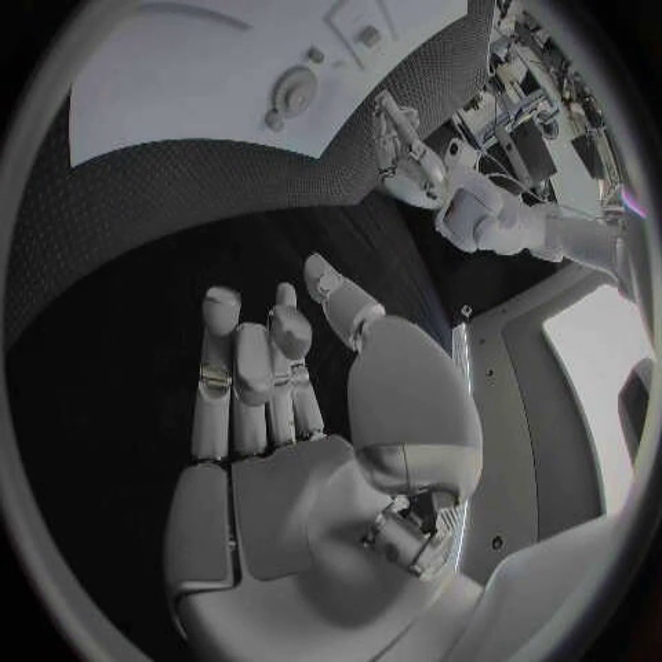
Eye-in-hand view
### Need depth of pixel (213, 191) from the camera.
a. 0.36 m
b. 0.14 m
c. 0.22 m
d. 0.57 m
c

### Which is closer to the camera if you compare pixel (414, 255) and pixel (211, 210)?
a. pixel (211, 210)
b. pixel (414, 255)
a

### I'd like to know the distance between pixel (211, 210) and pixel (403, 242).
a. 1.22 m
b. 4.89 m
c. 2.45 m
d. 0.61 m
c

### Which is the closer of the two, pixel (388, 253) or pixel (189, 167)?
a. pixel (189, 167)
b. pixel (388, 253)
a

